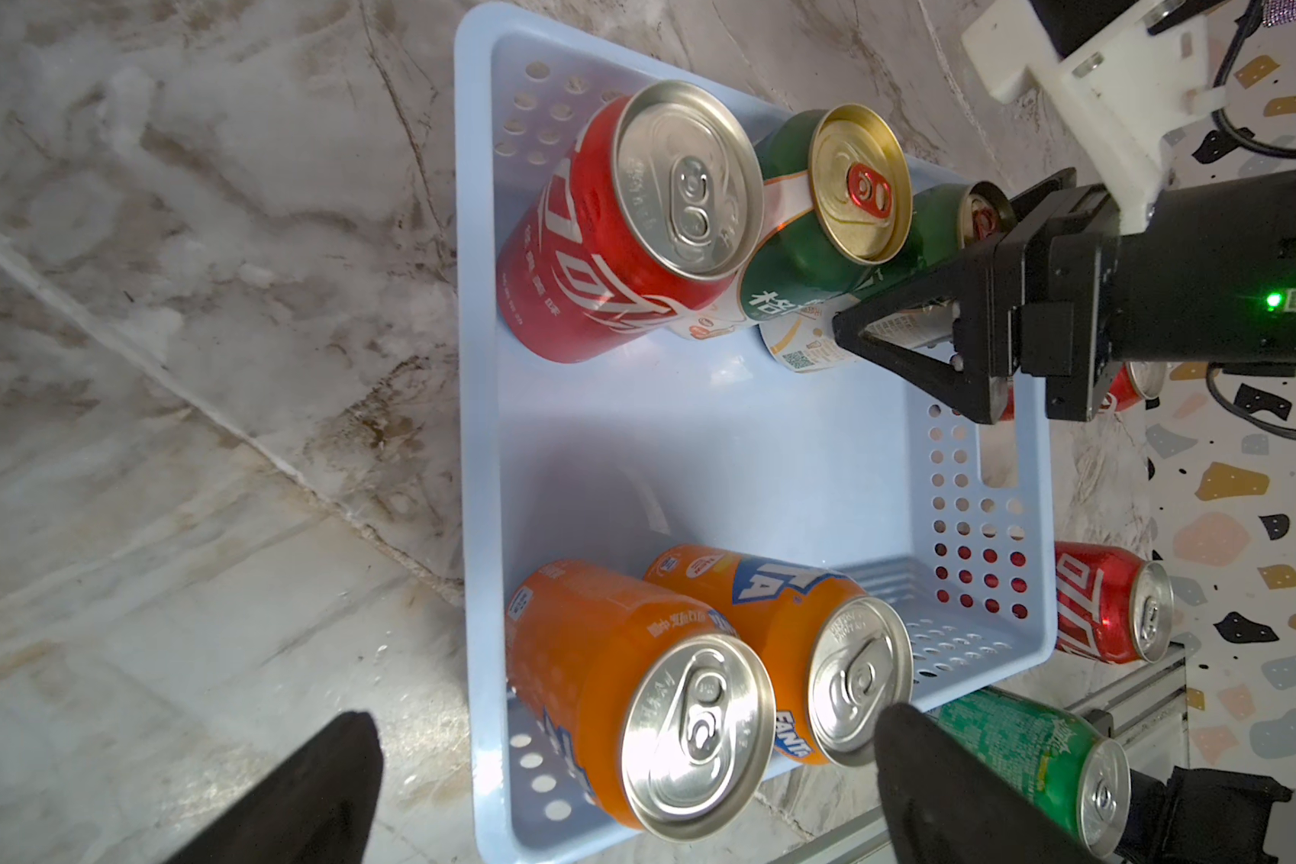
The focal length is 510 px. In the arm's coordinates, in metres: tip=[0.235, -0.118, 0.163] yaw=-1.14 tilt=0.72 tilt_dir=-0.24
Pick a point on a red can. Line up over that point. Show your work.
Red can: at (636, 234)
Going straight down, the gripper lands at: (461, 590)
Error right in the picture ≈ 0.022 m
Error up in the picture ≈ 0.108 m
Picture right, in the arm's axes = (cos(yaw), sin(yaw)) = (cos(-1.14), sin(-1.14)) = (0.418, -0.909)
Picture up, in the arm's axes = (-sin(yaw), cos(yaw)) = (0.909, 0.418)
Move = error right · picture right + error up · picture up = 0.022 · (0.418, -0.909) + 0.108 · (0.909, 0.418) = (0.107, 0.025) m
New position = tip + move = (0.235, -0.118) + (0.107, 0.025) = (0.342, -0.093) m
Length of the move = √(0.107² + 0.025²) = 0.110 m
Lined up already (within 0.02 m)? 0.110 ≥ 0.02, so no
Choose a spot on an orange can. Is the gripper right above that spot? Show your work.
Orange can: at (642, 685)
Going straight down, the gripper lands at: (461, 590)
Error right in the picture ≈ 0.026 m
Error up in the picture ≈ -0.009 m
Picture right, in the arm's axes = (cos(yaw), sin(yaw)) = (cos(-1.14), sin(-1.14)) = (0.418, -0.909)
Picture up, in the arm's axes = (-sin(yaw), cos(yaw)) = (0.909, 0.418)
Move = error right · picture right + error up · picture up = 0.026 · (0.418, -0.909) + (-0.009) · (0.909, 0.418) = (0.003, -0.027) m
New position = tip + move = (0.235, -0.118) + (0.003, -0.027) = (0.238, -0.145) m
Length of the move = √(0.003² + (-0.027)²) = 0.027 m
Lined up (within 0.02 m)? 0.027 ≥ 0.02, so no
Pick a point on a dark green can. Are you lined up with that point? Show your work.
Dark green can: at (1033, 743)
Going straight down, the gripper lands at: (461, 590)
Error right in the picture ≈ 0.277 m
Error up in the picture ≈ -0.085 m
Picture right, in the arm's axes = (cos(yaw), sin(yaw)) = (cos(-1.14), sin(-1.14)) = (0.418, -0.909)
Picture up, in the arm's axes = (-sin(yaw), cos(yaw)) = (0.909, 0.418)
Move = error right · picture right + error up · picture up = 0.277 · (0.418, -0.909) + (-0.085) · (0.909, 0.418) = (0.039, -0.287) m
New position = tip + move = (0.235, -0.118) + (0.039, -0.287) = (0.274, -0.405) m
Length of the move = √(0.039² + (-0.287)²) = 0.290 m
Lined up (within 0.02 m)? 0.290 ≥ 0.02, so no
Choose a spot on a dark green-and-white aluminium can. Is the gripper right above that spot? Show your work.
Dark green-and-white aluminium can: at (835, 170)
Going straight down, the gripper lands at: (461, 590)
Error right in the picture ≈ 0.101 m
Error up in the picture ≈ 0.146 m
Picture right, in the arm's axes = (cos(yaw), sin(yaw)) = (cos(-1.14), sin(-1.14)) = (0.418, -0.909)
Picture up, in the arm's axes = (-sin(yaw), cos(yaw)) = (0.909, 0.418)
Move = error right · picture right + error up · picture up = 0.101 · (0.418, -0.909) + 0.146 · (0.909, 0.418) = (0.175, -0.031) m
New position = tip + move = (0.235, -0.118) + (0.175, -0.031) = (0.410, -0.149) m
Length of the move = √(0.175² + (-0.031)²) = 0.178 m
Lined up (within 0.02 m)? 0.178 ≥ 0.02, so no
